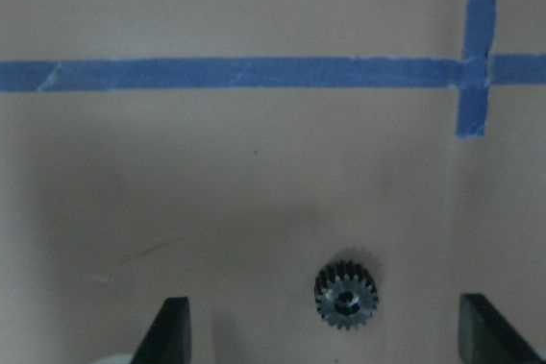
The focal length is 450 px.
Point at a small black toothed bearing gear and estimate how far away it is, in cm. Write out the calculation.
Pixel: (345, 287)
Opposite edges: (339, 261), (352, 326)
Size in the image = sqrt((352 - 339)^2 + (326 - 261)^2) = 66 px
Real size ≈ 2.3 cm
Distance = focal length * real size / size in the image = 450 * 2.3 / 66 = 15.7 cm
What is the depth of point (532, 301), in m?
0.166
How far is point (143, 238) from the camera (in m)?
0.160
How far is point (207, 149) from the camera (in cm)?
15.3
